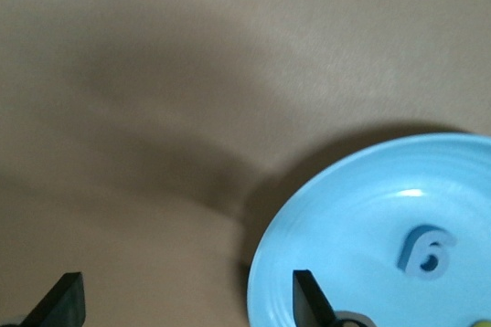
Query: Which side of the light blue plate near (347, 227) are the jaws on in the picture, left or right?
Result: Left.
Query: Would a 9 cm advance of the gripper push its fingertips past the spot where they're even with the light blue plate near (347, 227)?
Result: Yes.
